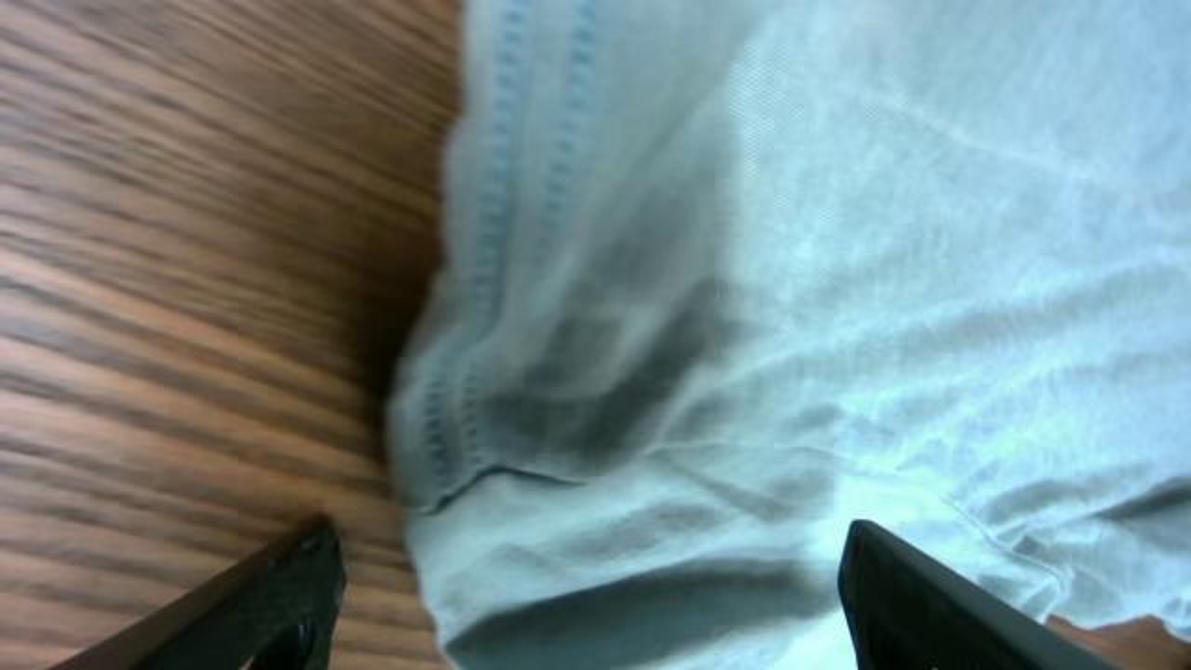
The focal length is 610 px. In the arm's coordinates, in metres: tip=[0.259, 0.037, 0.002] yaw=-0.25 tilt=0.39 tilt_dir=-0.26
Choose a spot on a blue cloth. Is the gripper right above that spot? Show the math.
Blue cloth: at (808, 315)
Where the gripper would land: (555, 484)
Gap right in the image: about 0.053 m
Gap up in the image: about 0.025 m
Image right, in the arm's axes = (cos(yaw), sin(yaw)) = (cos(-0.25), sin(-0.25)) = (0.969, -0.247)
Image up, in the arm's axes = (-sin(yaw), cos(yaw)) = (0.247, 0.969)
Move = gap right * image right + gap up * image up = 0.053 * (0.969, -0.247) + 0.025 * (0.247, 0.969) = (0.058, 0.011) m
New position = tip + move = (0.259, 0.037) + (0.058, 0.011) = (0.317, 0.048) m
Distance to move = sqrt(0.058^2 + 0.011^2) = 0.059 m
Lined up (within 0.02 m)? 0.059 >= 0.02, so no
